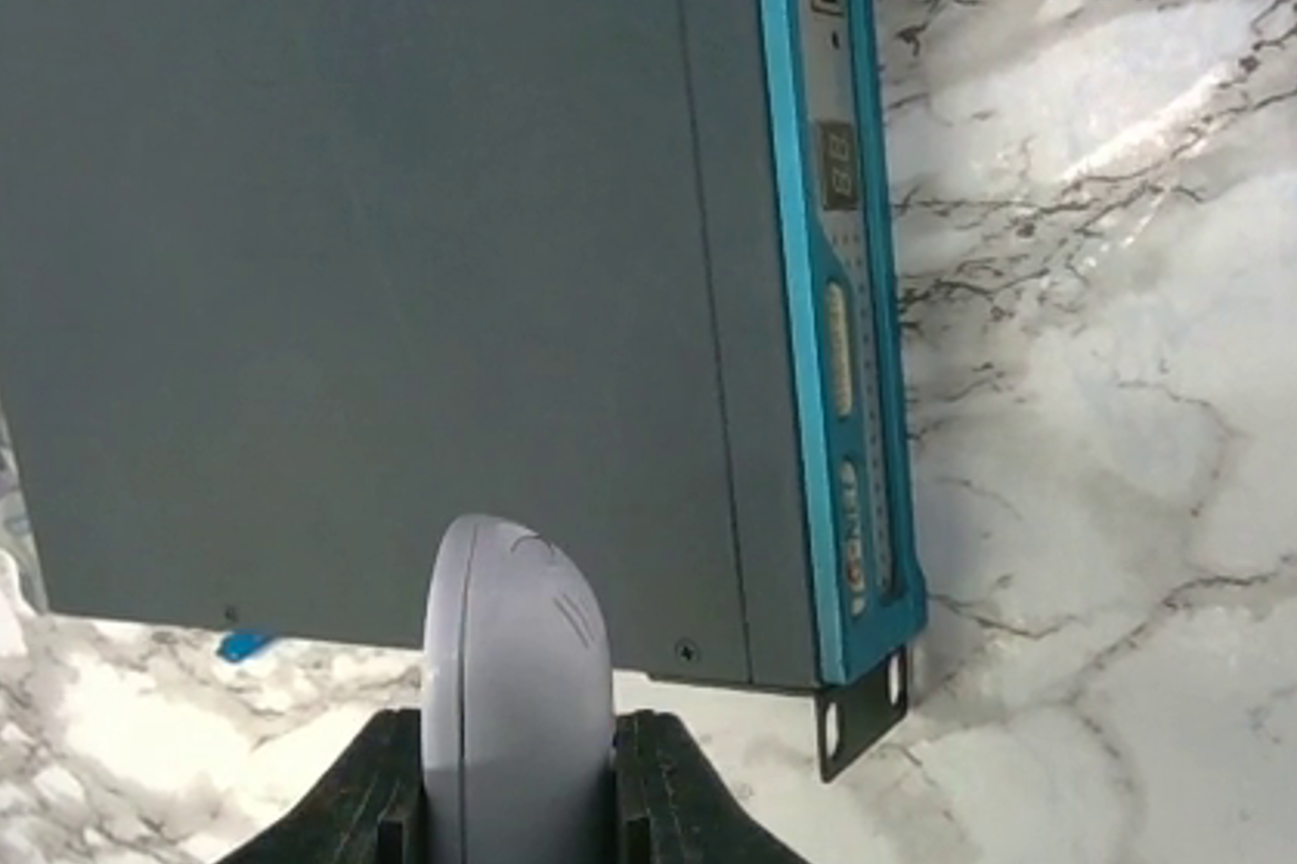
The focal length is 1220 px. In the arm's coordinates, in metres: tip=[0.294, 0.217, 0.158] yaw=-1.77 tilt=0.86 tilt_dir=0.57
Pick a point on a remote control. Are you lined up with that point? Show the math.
Remote control: pixel (518, 763)
Spot straight below the gripper: (975, 518)
Offset right in the picture ≈ 0.014 m (as if seen from straight overhead; perspective puts the point's pixel left of the landing spot)
Offset up in the picture ≈ 0.007 m (as if seen from straight overhead; perspective puts the point's pixel below the landing spot)
Picture right, in the arm's axes = (cos(yaw), sin(yaw)) = (cos(-1.77), sin(-1.77)) = (-0.198, -0.980)
Picture up, in the arm's axes = (-sin(yaw), cos(yaw)) = (0.980, -0.198)
Move = offset right × picture right + offset up × picture up = 0.014 × (-0.198, -0.980) + 0.007 × (0.980, -0.198) = (0.004, -0.015) m
Target = tip + move = (0.294, 0.217) + (0.004, -0.015) = (0.298, 0.202) m
Length of the move = √(0.004² + (-0.015)²) = 0.016 m
Lined up (within 0.02 m)? 0.016 < 0.02, so yes
